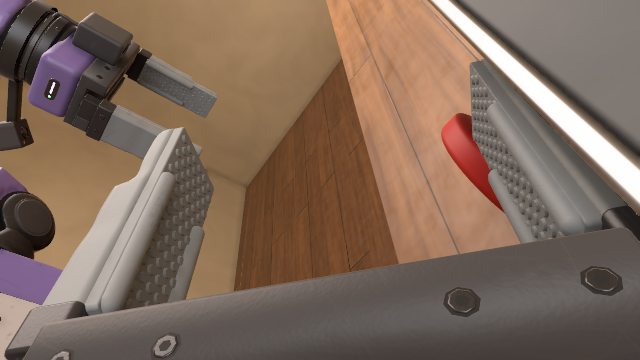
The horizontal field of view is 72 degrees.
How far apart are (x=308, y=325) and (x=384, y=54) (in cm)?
84.9

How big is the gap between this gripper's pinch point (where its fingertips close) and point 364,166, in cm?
214.4

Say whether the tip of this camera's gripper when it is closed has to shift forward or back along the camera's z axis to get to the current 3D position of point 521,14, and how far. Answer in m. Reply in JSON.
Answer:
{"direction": "back", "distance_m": 0.047}

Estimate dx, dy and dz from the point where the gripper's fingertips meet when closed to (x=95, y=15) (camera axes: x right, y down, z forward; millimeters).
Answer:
(-188, -118, 211)

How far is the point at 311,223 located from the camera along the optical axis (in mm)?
2523

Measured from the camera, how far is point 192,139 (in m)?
3.75

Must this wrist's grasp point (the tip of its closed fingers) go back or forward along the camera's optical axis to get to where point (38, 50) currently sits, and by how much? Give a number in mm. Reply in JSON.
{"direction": "forward", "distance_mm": 188}

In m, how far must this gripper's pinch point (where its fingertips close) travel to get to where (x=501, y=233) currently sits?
0.32

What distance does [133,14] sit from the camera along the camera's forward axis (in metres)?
3.13

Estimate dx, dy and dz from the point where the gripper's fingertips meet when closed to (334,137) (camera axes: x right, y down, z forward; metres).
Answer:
(0.089, -0.253, 2.658)

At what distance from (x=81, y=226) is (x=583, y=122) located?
3.11 m

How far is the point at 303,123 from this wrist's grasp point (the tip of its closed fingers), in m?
3.37

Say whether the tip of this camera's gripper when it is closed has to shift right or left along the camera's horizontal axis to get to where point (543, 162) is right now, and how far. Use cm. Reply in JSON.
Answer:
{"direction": "right", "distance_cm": 4.4}

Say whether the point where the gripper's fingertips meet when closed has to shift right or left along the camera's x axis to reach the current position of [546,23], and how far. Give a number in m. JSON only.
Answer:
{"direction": "right", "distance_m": 0.046}

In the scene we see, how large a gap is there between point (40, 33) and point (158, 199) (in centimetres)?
30.4

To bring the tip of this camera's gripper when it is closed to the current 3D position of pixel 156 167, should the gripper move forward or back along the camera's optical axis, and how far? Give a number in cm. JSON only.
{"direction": "back", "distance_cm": 2.1}

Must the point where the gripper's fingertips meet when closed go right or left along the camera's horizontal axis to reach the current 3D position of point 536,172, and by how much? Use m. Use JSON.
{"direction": "right", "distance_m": 0.042}

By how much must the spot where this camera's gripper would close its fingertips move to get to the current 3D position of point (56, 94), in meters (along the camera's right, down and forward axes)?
(-0.207, -0.049, 0.189)

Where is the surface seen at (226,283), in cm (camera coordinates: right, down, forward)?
(-66.3, 73.4, 313.5)

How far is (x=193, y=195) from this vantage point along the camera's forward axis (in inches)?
5.74
